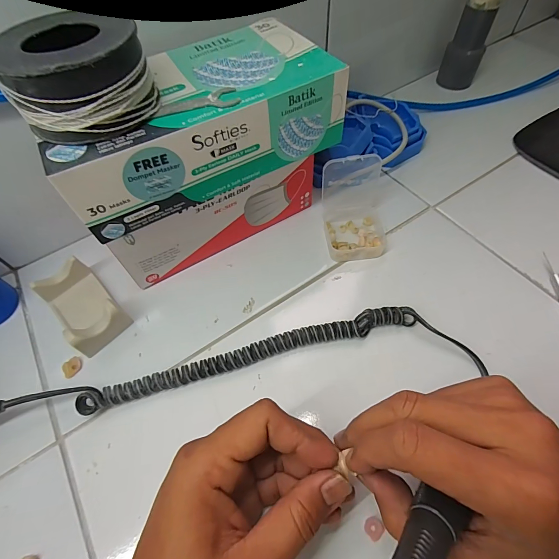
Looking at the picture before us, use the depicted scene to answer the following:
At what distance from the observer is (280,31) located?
26.8cm

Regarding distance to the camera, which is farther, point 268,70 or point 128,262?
point 128,262

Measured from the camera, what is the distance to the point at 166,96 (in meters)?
0.23

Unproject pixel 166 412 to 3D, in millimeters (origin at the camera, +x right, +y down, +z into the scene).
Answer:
(-90, 105, 257)

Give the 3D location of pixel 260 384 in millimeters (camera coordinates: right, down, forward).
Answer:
(-15, 85, 265)

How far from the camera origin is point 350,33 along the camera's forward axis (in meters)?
0.46

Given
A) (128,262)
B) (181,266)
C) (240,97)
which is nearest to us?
(240,97)

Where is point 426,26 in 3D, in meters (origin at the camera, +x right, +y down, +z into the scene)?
(0.199, -0.343, 0.442)

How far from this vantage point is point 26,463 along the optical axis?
0.24 metres

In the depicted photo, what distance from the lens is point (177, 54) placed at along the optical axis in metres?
0.26

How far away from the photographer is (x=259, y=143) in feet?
0.78

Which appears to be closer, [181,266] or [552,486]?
[552,486]

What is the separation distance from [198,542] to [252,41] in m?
0.34

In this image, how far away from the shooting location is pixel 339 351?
0.27m

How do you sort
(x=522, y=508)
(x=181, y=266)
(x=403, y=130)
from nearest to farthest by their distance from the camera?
(x=522, y=508), (x=181, y=266), (x=403, y=130)

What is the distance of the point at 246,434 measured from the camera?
7.00 inches

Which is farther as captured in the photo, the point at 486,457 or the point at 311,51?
the point at 311,51

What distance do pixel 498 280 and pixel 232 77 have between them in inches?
11.48

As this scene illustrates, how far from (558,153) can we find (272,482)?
464mm

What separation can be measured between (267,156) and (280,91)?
0.05m

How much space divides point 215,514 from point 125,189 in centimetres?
19.5

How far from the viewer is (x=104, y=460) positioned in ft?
0.79

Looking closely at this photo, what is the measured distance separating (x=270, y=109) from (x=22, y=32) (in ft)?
0.51
